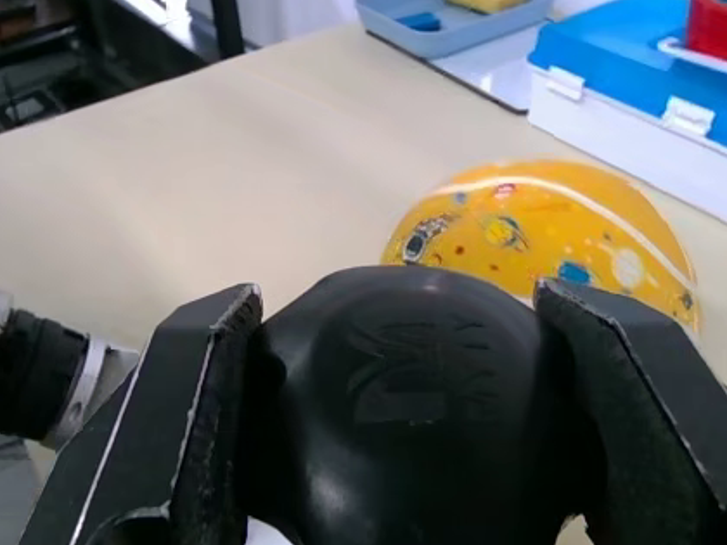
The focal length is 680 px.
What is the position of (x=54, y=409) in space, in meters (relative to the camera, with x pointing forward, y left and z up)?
(0.318, 0.148, -0.066)

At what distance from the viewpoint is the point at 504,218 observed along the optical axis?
0.32m

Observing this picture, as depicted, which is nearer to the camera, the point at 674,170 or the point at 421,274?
the point at 421,274

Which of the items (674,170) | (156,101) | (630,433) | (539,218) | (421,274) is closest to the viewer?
(630,433)

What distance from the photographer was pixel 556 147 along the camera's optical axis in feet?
2.12

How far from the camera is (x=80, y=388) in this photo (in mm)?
325

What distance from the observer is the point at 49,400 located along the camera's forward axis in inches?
12.48

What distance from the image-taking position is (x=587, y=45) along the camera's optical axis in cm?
59.0

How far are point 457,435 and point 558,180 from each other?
279 mm

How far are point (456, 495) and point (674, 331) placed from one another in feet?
0.10

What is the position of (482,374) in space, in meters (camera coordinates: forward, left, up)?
(0.078, -0.013, -0.012)

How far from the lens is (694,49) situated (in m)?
0.58

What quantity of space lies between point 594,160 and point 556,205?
0.33 metres

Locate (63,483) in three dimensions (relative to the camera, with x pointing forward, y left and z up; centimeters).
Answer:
(6.0, 2.7, -1.9)

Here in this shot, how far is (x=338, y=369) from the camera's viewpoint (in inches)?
3.13

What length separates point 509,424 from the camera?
0.07 m

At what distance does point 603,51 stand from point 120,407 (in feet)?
1.96

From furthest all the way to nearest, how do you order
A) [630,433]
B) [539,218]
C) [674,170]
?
[674,170]
[539,218]
[630,433]

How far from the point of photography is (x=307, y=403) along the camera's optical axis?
3.05 inches

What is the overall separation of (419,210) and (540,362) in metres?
0.28

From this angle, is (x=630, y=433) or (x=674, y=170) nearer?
(x=630, y=433)

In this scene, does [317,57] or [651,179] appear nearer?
[651,179]

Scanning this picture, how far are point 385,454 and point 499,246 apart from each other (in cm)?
25.0
